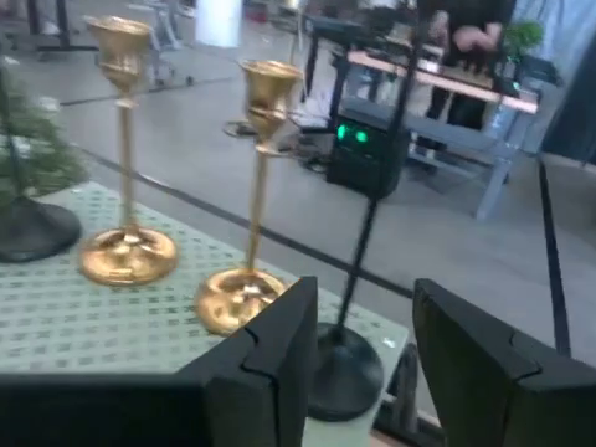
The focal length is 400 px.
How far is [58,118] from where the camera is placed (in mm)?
412

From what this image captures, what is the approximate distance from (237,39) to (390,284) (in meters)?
4.178

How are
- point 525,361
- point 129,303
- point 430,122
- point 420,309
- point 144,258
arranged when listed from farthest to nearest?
point 430,122 > point 144,258 > point 129,303 > point 420,309 > point 525,361

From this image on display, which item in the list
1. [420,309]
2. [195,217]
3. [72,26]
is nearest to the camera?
[420,309]

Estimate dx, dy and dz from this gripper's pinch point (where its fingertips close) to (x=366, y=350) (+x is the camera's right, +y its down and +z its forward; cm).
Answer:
(2.4, 6.0, 13.9)

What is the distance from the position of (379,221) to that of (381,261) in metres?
0.410

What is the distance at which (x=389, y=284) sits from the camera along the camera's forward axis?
1.837m

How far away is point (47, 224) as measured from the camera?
0.300 m

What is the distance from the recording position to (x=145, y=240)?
0.993ft

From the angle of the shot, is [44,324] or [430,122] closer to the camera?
[44,324]

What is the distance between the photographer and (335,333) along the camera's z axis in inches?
9.81

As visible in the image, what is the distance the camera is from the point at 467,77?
253.3 centimetres

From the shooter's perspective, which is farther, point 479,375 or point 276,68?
point 276,68

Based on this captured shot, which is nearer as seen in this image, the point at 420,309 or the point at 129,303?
the point at 420,309

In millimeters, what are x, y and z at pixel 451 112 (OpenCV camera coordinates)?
(1072, -775, 2733)

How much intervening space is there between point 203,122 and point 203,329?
10.214 feet

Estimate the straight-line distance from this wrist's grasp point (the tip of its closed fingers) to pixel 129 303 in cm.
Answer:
20.4

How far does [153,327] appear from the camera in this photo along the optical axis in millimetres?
252

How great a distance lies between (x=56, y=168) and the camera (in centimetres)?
38.0

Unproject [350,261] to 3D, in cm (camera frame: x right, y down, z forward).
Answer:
(26.1, 18.5, 195.0)

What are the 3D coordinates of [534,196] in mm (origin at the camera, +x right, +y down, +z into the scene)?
(1954, -220, 3171)

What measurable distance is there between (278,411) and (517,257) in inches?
100.54

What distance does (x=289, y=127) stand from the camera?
3280 mm

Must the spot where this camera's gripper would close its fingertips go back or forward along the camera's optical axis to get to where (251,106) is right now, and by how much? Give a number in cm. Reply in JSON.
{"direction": "forward", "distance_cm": 9.8}

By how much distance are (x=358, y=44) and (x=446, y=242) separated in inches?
60.36

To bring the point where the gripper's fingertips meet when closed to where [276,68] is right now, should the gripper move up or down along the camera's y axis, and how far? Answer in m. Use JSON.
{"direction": "up", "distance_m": 0.098}

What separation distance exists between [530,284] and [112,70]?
2287 millimetres
